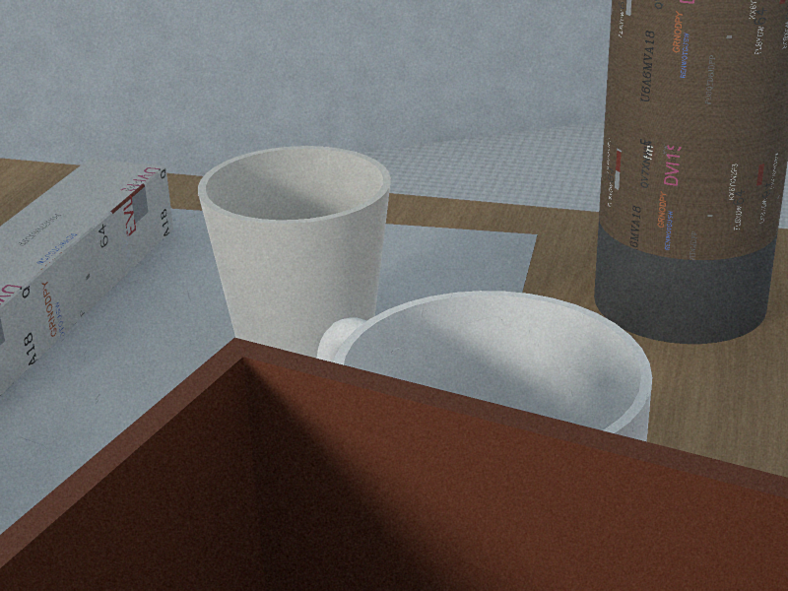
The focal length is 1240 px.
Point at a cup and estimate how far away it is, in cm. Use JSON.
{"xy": [296, 258], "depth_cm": 45.5}
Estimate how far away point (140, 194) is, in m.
0.596
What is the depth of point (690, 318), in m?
0.521
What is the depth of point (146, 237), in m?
0.607
